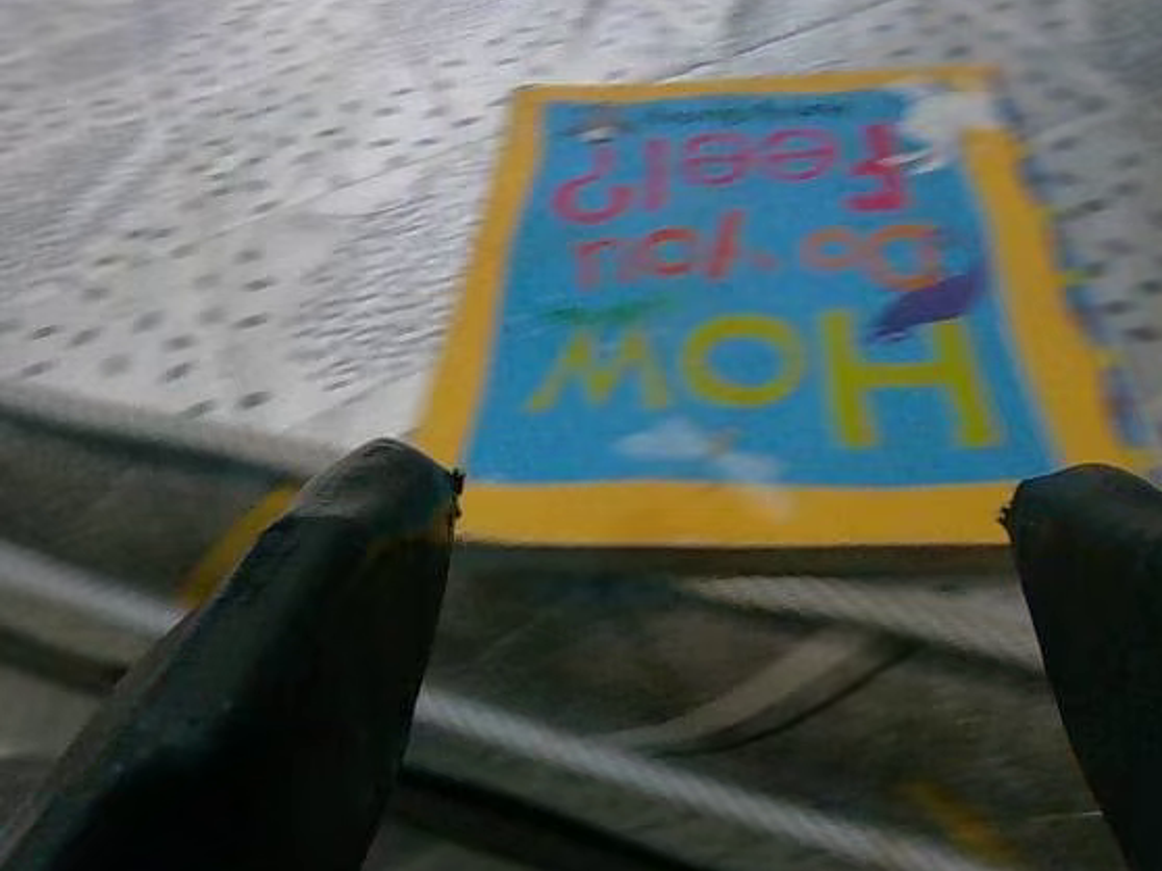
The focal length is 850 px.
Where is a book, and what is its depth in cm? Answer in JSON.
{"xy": [775, 313], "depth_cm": 22.8}
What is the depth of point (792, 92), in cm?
29.6
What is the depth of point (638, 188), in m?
0.270
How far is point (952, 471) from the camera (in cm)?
18.9
